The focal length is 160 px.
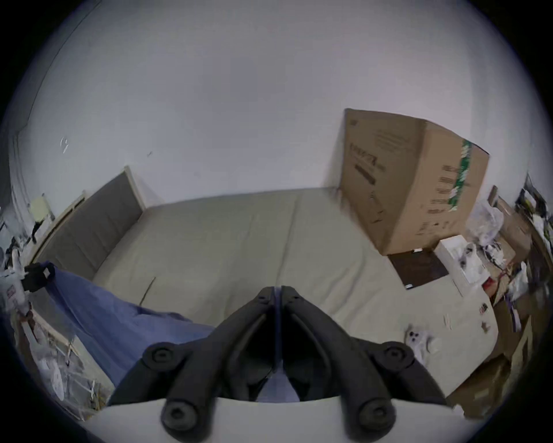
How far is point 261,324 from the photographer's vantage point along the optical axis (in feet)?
0.24

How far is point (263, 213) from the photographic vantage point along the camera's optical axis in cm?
82.7

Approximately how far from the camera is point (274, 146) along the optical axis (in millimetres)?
868

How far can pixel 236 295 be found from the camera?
0.48 metres

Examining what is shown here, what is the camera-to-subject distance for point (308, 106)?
72.9 centimetres

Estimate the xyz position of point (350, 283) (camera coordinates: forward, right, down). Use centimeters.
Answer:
(47.4, 24.2, 20.0)

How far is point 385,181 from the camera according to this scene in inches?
19.75

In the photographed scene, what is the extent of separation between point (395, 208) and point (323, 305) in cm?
39.4

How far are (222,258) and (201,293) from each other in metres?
0.16

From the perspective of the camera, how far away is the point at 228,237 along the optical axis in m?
0.70

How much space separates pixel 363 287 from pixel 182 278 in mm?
641

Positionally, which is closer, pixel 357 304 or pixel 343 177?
pixel 357 304

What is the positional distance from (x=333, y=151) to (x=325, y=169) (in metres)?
0.12

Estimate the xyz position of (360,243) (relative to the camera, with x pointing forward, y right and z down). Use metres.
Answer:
(0.610, 0.344, 0.089)

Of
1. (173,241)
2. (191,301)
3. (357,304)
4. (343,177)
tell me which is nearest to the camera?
(357,304)

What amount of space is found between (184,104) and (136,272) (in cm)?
91.5

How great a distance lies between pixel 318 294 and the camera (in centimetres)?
46.1

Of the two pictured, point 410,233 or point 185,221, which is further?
point 185,221

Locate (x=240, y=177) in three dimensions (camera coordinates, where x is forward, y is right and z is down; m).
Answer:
(0.976, -0.223, -0.276)

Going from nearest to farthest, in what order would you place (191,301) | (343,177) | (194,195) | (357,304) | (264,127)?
(357,304) → (191,301) → (264,127) → (343,177) → (194,195)

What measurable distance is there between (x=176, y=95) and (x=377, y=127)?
103.7 centimetres

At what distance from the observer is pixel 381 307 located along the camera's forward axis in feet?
1.27

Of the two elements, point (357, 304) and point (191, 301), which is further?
point (191, 301)
